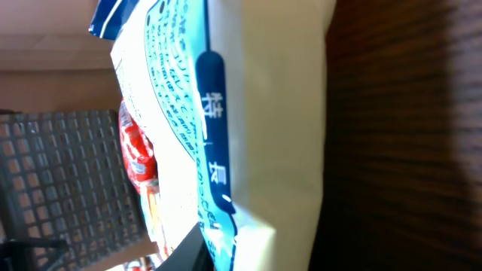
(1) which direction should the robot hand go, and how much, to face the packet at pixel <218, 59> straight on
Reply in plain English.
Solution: Correction is 3 mm to the left and 65 mm up.
